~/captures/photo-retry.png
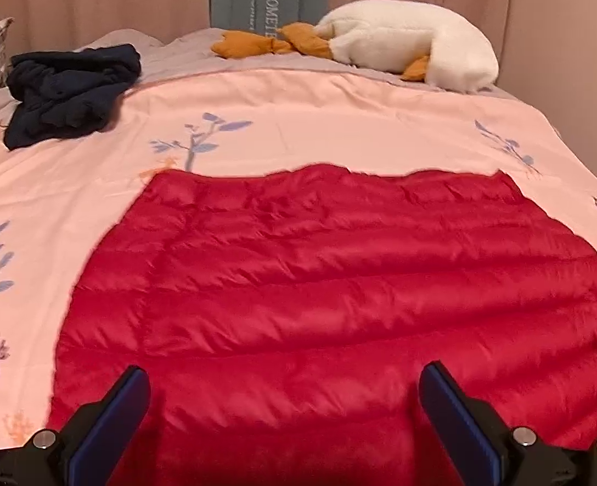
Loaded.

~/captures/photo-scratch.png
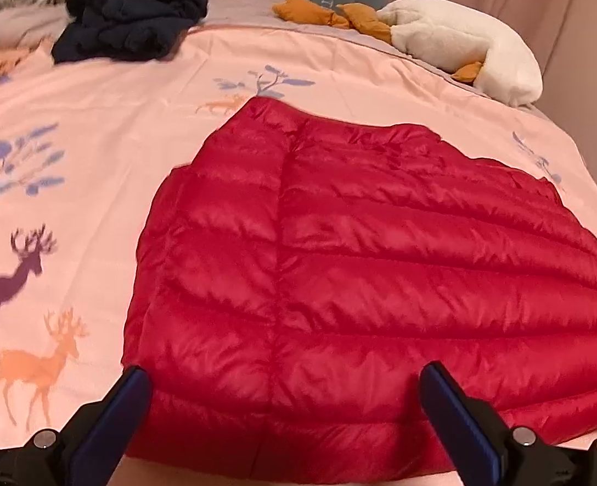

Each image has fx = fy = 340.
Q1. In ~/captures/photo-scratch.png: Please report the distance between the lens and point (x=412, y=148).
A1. 22.7cm or so.

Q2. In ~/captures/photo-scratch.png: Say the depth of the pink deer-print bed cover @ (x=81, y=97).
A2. The depth is 38.0cm.

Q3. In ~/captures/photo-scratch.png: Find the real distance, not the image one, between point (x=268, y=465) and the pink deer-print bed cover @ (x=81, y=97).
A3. Looks like 50.1cm.

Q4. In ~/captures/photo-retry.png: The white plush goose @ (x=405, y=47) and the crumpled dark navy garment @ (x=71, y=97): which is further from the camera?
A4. The white plush goose.

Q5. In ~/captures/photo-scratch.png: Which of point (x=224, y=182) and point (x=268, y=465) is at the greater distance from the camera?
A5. It would be point (x=224, y=182).

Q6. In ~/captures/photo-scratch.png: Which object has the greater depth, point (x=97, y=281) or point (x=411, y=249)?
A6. Point (x=97, y=281) is farther.

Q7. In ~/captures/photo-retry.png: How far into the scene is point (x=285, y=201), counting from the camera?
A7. Around 21.9cm.

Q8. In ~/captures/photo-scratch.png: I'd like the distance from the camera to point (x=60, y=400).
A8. I'd say 12.4cm.

